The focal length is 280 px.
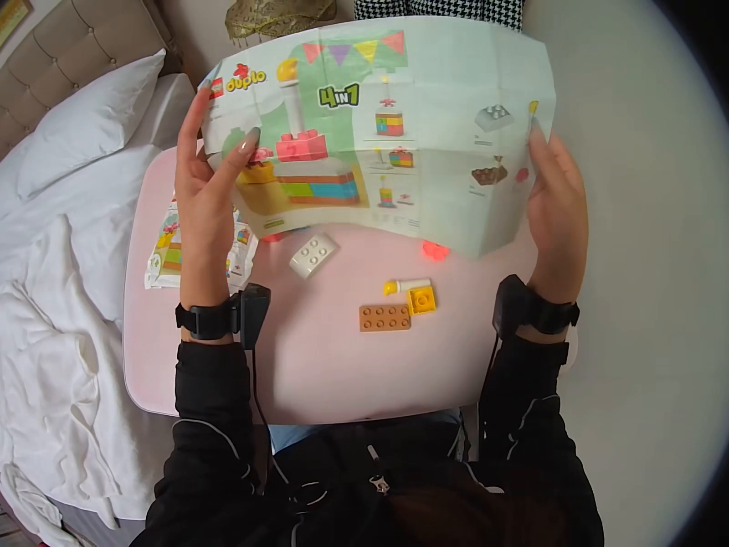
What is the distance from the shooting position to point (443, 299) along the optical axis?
36.9 centimetres

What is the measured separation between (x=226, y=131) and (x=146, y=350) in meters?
0.35

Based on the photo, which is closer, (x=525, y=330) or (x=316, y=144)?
(x=316, y=144)

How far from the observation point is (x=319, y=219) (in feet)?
0.94

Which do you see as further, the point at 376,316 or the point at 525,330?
the point at 376,316

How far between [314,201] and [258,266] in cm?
14.9

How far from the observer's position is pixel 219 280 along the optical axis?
24.0 cm

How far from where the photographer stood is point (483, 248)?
9.15 inches

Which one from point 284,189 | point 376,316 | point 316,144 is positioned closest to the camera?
point 316,144

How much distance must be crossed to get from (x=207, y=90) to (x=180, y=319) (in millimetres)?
211

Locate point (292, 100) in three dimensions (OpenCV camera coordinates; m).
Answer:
(-0.050, -0.130, 0.176)

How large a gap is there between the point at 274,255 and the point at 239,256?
0.171 feet

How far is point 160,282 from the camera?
301 millimetres

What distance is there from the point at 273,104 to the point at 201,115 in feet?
0.21

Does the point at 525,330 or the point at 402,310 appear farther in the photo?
the point at 402,310

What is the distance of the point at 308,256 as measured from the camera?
349 millimetres

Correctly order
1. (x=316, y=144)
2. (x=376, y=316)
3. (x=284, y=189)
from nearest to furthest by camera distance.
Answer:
(x=316, y=144), (x=284, y=189), (x=376, y=316)

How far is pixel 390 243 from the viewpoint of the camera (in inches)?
14.98

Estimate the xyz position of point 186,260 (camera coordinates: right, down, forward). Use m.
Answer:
(-0.152, -0.013, 0.206)

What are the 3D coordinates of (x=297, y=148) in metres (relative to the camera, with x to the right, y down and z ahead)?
(-0.050, -0.099, 0.200)

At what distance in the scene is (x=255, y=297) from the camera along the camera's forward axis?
258mm

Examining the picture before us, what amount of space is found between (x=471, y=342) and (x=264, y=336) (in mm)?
276

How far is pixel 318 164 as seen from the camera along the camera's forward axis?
0.21m
